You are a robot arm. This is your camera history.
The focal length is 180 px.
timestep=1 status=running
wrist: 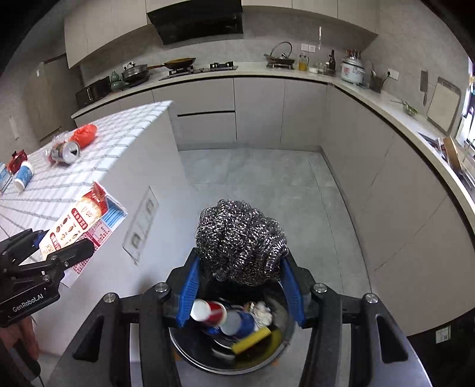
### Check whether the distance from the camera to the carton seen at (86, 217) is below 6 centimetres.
No.

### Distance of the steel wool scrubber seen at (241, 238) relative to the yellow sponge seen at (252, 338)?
About 37.5 centimetres.

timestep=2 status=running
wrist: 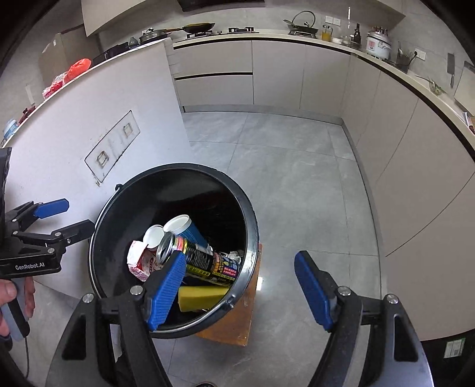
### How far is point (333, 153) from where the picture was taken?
About 125.1 centimetres.

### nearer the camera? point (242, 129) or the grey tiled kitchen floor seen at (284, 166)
The grey tiled kitchen floor seen at (284, 166).

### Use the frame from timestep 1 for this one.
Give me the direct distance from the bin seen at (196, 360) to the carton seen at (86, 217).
About 28.4 centimetres.

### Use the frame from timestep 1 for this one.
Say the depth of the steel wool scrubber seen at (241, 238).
About 10.3 centimetres.

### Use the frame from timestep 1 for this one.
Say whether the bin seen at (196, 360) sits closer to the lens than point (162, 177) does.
Yes.

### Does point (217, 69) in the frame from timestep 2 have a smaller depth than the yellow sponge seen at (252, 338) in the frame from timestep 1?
No.

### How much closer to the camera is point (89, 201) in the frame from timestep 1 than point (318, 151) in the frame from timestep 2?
113.0 centimetres.

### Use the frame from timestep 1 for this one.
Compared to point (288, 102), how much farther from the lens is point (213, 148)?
About 44.7 centimetres.

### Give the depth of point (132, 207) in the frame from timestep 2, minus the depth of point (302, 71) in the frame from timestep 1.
-108.5 centimetres.

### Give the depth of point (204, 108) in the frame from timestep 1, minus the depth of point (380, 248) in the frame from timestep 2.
73.8 centimetres.

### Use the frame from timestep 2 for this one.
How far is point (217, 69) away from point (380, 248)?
About 182.6 centimetres.

